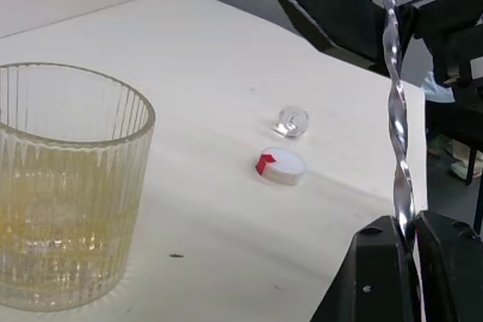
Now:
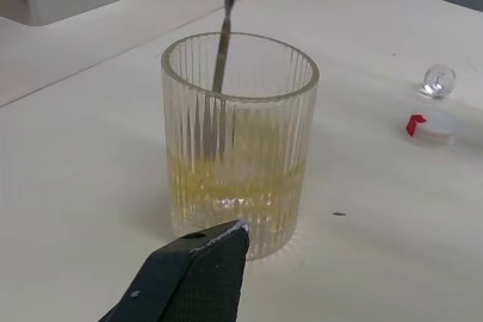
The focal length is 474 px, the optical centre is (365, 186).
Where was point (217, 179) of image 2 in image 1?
[29, 222]
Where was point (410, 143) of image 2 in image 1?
[259, 182]
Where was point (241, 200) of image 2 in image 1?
[58, 243]
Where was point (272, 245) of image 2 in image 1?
[95, 291]
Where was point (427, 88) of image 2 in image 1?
[281, 127]
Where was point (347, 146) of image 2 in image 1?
[192, 183]
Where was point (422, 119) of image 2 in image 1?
[272, 159]
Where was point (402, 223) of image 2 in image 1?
[241, 265]
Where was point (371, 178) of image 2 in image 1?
[214, 217]
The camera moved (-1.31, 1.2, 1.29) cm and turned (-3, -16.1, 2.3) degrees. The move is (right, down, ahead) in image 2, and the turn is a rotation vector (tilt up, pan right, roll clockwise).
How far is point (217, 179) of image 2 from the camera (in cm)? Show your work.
Same point in image 1: (29, 222)
Lens distortion: too large to triangulate
Depth ~ 21.6 cm
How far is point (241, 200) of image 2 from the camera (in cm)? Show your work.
Same point in image 1: (58, 243)
Lens distortion: too large to triangulate
Depth ~ 22.2 cm
